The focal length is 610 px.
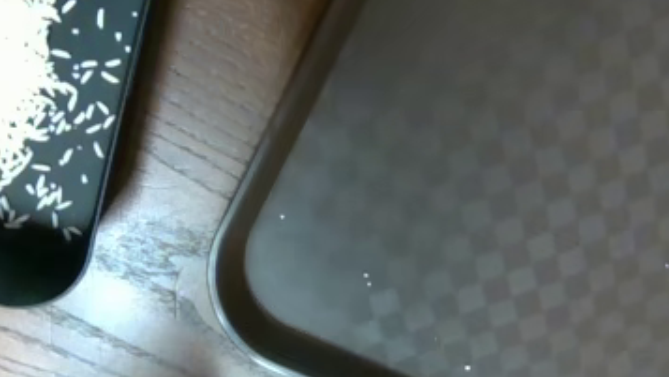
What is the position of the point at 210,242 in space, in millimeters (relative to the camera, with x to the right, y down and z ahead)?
(-52, 23, 257)

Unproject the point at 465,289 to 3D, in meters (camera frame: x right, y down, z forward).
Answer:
(0.060, 0.047, 0.277)

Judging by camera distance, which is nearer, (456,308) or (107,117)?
(107,117)

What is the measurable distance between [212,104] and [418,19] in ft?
0.29

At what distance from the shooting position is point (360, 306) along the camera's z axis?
27.2 cm

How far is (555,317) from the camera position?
286 mm

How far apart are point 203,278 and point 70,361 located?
0.07 m

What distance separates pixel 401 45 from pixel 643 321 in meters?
0.18

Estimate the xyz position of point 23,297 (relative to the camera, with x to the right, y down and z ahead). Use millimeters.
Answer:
(-111, 39, 217)

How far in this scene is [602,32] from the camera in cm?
25.7

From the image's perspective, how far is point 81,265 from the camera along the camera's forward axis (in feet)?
0.76

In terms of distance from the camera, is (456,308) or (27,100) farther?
(456,308)

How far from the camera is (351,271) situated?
0.878 ft

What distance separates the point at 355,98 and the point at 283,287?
0.09 meters

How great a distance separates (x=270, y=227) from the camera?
259mm

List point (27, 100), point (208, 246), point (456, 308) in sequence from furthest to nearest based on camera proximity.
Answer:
point (456, 308) → point (208, 246) → point (27, 100)

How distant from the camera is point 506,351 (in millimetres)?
287

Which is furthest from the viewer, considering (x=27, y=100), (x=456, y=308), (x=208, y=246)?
(x=456, y=308)

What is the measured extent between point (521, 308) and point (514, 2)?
137 millimetres

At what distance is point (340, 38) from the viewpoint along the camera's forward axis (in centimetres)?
24.5

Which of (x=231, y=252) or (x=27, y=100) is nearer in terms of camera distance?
(x=27, y=100)

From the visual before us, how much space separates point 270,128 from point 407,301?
99 millimetres

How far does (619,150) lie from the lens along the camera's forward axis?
0.27m
